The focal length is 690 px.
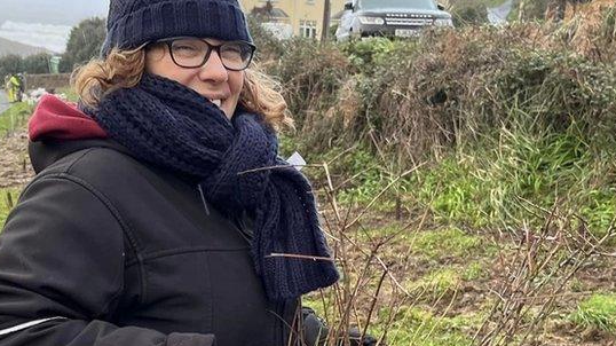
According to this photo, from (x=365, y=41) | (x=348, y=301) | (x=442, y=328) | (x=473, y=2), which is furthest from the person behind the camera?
(x=473, y=2)

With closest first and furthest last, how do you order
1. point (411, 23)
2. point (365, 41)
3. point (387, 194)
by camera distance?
point (387, 194) < point (365, 41) < point (411, 23)

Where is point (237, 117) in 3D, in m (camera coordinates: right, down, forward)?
(-0.17, -0.13, 1.69)

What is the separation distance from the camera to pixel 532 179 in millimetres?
7522

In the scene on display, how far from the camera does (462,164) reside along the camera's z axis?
8192mm

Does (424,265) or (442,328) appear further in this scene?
(424,265)

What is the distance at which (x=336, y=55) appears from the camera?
11331mm

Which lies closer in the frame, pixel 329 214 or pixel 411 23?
pixel 329 214

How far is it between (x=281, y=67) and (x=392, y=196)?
4.21m

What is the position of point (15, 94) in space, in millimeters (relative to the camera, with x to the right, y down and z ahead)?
(-15919, -4274, 36907)

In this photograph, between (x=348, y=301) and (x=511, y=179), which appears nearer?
(x=348, y=301)

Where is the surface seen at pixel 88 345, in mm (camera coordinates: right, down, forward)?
(-386, 303, 1174)

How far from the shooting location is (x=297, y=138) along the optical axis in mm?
10921

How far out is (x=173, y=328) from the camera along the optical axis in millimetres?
1352

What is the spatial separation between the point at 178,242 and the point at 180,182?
0.51 feet

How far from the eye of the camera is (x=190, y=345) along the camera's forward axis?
1213mm

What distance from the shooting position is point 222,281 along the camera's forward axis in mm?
1427

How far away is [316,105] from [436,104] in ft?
8.62

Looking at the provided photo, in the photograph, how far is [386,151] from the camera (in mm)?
9312

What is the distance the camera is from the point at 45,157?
4.82 feet

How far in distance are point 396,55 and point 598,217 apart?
13.6ft

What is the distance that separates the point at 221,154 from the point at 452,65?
25.2 feet

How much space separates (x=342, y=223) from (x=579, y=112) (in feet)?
22.1
